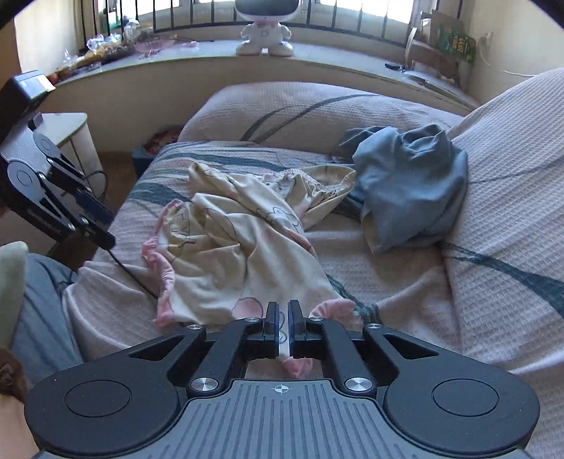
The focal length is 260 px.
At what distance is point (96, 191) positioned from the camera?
66.4 centimetres

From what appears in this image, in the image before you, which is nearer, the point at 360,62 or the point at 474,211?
the point at 474,211

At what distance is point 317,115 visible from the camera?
21.49 inches

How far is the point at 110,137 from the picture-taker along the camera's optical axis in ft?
3.289

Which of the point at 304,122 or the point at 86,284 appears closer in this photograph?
the point at 86,284

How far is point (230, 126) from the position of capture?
55.7 cm

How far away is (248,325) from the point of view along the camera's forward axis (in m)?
0.089

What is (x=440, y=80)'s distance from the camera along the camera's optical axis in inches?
31.80

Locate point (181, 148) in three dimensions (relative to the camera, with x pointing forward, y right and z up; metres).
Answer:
(0.514, -0.224, 0.195)

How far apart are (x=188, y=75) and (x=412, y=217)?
2.896 feet

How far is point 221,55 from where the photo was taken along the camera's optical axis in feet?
2.341

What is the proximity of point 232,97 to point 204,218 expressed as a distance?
429mm

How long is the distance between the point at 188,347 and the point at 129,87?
1.157 meters

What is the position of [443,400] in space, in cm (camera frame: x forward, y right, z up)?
(4.2, 3.6, -3.6)

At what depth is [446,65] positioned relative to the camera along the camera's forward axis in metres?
0.801

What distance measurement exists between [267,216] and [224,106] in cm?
40.2

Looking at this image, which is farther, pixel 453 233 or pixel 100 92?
pixel 100 92

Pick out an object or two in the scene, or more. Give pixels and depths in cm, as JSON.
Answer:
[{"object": "crumpled cream garment", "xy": [226, 261], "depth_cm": 30.0}, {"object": "striped bed cover", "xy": [388, 282], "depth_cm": 34.3}]
